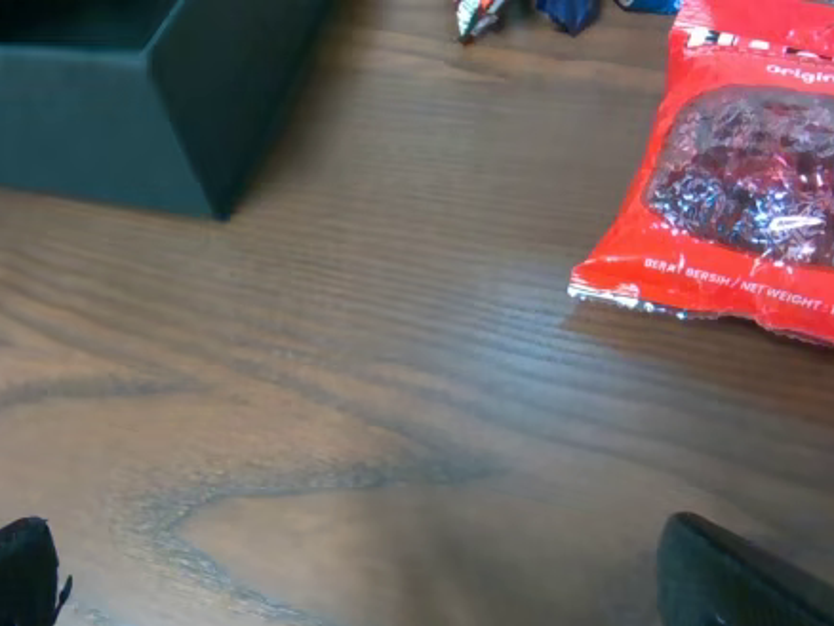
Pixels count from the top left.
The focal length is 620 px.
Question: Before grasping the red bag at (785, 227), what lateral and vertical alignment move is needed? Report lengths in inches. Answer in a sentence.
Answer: To face the red bag head-on, the hand should translate 5 inches to the right and 1 inch up.

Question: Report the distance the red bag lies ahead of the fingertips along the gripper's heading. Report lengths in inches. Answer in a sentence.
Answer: In the pointing direction, the distance still to close between the jaws and the red bag is 4 inches.

